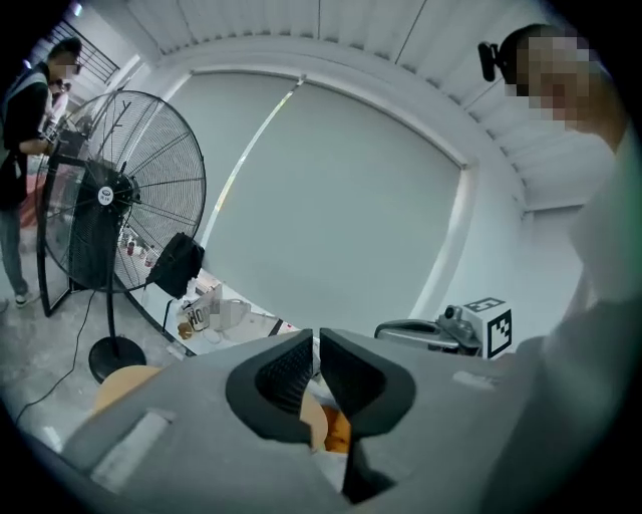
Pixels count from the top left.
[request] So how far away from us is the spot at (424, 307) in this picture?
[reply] ~98.3 centimeters
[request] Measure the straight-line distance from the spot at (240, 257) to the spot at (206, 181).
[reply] ~77.0 centimeters
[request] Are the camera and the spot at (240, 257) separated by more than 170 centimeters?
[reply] nope
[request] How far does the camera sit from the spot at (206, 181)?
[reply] ~107.2 centimeters
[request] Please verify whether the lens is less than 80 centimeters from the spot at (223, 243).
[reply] nope
